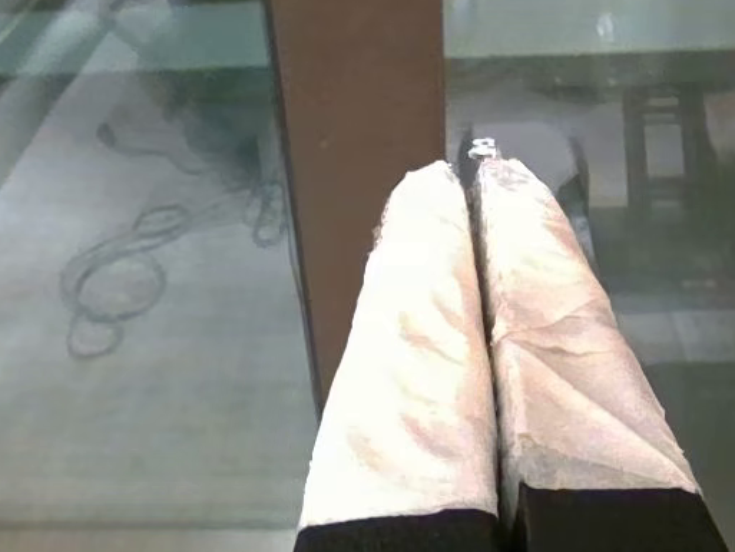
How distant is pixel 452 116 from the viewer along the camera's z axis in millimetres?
497

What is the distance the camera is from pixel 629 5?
48.9 cm

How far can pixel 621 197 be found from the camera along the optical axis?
1.871 ft

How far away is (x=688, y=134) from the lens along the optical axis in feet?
1.782

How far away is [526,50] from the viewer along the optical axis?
50.6 cm

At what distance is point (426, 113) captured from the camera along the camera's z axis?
0.479 m
